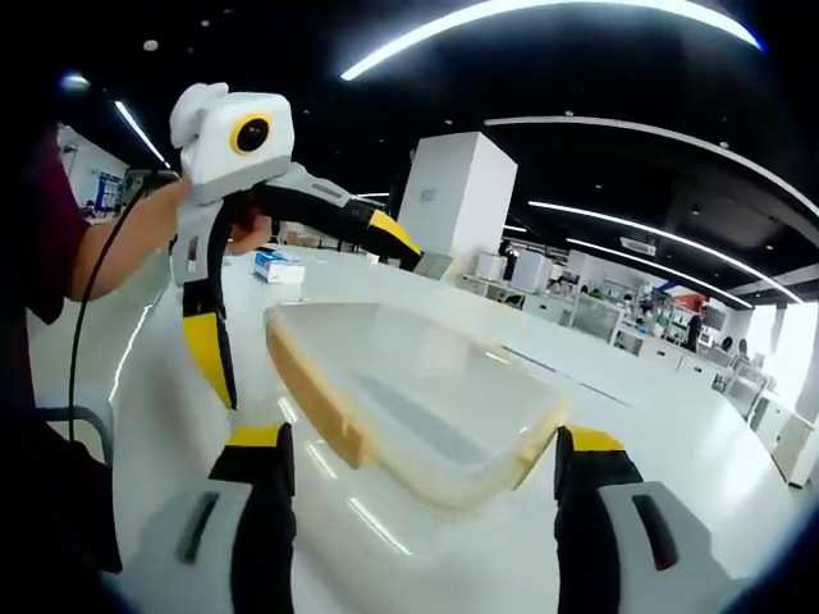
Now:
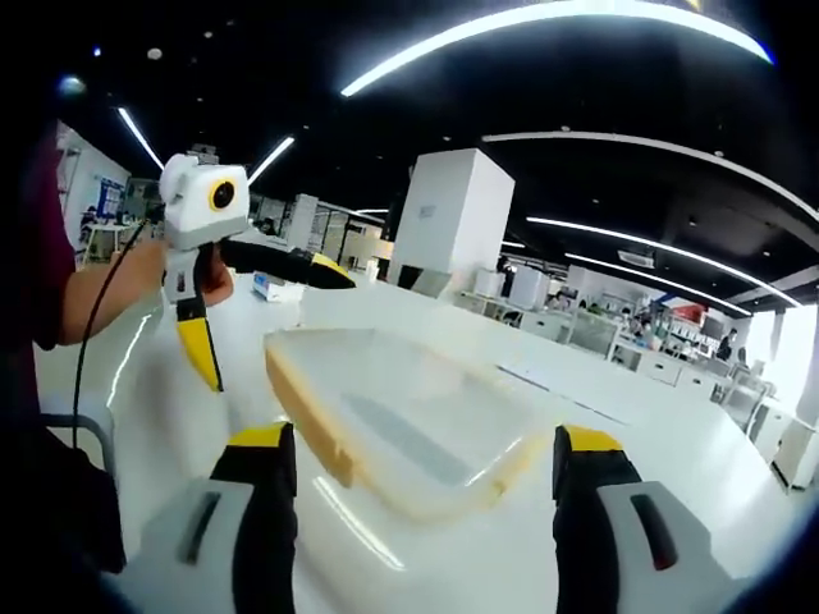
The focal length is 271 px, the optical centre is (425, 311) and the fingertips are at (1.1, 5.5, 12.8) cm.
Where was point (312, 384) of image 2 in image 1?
[318, 358]
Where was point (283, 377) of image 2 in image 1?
[286, 352]
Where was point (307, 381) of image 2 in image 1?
[312, 356]
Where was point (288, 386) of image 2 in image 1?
[292, 361]
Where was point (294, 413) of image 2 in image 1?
[298, 390]
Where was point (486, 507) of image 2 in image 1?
[508, 486]
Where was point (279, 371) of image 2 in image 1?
[282, 345]
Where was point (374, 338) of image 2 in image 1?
[379, 314]
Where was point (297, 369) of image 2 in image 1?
[301, 342]
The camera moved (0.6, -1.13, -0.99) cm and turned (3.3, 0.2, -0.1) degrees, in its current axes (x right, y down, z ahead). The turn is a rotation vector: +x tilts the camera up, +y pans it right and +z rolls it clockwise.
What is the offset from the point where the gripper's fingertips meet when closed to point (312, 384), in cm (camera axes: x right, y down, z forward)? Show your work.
Same point in image 1: (318, 358)
Lens distortion: too large to triangulate
Estimated depth ≈ 13.9 cm
Right of the camera ≈ -6.3 cm
Down from the camera ≈ 4.1 cm
Offset = (right, down, depth) - fingertips = (-6.3, 4.1, 13.9) - (1.1, 5.5, 12.8) = (-7.4, -1.4, 1.1) cm
Between the fingers? no
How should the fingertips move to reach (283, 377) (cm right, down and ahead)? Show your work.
Same point in image 1: (286, 352)
Lens distortion: too large to triangulate
Estimated depth ≈ 14.5 cm
Right of the camera ≈ -8.6 cm
Down from the camera ≈ 4.1 cm
Offset = (right, down, depth) - fingertips = (-8.6, 4.1, 14.5) - (1.1, 5.5, 12.8) = (-9.7, -1.4, 1.7) cm
Between the fingers? no
